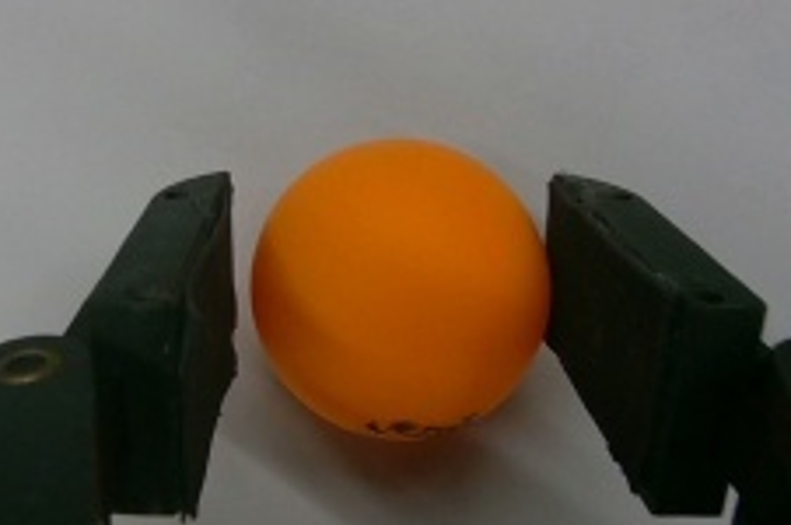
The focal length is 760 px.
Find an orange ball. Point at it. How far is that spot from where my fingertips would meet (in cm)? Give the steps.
Where the fingertips would meet: pixel (388, 232), depth ≈ 11.2 cm
Orange ball: pixel (397, 264), depth ≈ 8.4 cm
Forward = object depth − fingertip depth = 8.4 − 11.2 = -2.8 cm
Right of the fingertips ≈ -0.1 cm
Down from the fingertips ≈ 0.2 cm
Straight-line distance = √(forward² + right² + down²) = √((-2.8)² + (-0.1)² + 0.2²) = 2.8 cm
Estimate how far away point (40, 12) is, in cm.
14.4
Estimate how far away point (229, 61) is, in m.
0.140
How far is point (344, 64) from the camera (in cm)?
14.1
